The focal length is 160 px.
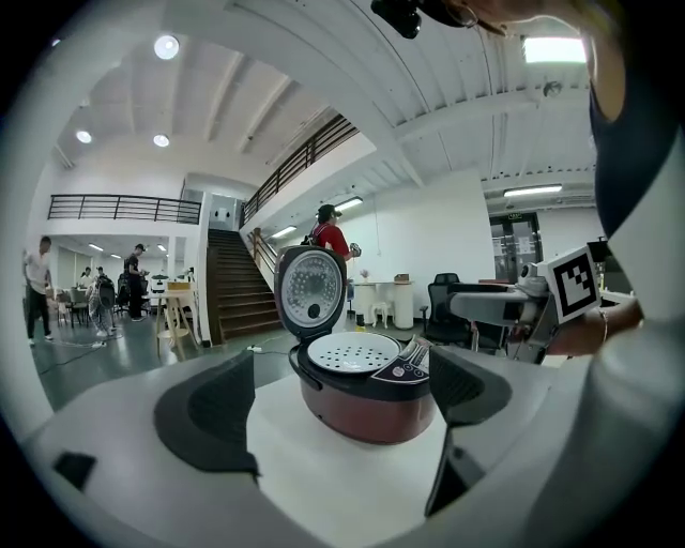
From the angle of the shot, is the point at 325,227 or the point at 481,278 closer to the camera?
the point at 325,227

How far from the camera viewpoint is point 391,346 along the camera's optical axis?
41.4 cm

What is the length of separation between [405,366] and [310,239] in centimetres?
147.6

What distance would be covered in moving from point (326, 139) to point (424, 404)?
3334 mm

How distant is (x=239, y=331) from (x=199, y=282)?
0.890 metres

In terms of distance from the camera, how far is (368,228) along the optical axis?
3.141 metres

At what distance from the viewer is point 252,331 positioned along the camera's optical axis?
85.60 inches

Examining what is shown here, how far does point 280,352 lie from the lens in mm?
1713

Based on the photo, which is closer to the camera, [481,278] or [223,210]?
[481,278]

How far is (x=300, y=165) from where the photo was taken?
297.6cm

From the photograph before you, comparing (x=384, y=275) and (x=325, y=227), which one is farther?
(x=384, y=275)

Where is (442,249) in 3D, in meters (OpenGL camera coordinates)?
(1.572, 0.361, -2.300)

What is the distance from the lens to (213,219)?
4.471 m

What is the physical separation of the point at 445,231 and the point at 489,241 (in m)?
0.686

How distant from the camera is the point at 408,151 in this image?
1829mm

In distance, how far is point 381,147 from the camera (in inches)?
61.56

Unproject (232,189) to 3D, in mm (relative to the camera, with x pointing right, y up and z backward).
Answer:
(-3906, 2936, -4677)

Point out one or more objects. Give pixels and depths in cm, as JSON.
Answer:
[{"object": "cooker", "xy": [364, 391], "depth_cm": 22.3}]
